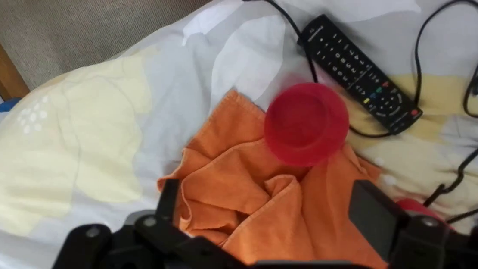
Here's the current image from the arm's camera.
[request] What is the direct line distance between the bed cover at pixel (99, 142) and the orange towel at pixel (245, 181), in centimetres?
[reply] 24.0 cm.
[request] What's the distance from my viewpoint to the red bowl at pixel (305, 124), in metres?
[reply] 0.486 m.
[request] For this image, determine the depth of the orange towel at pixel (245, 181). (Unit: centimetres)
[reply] 49.5 cm.
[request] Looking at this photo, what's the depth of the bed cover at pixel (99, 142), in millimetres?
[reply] 502 mm.
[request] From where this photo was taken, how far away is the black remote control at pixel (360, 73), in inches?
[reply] 17.5 in.
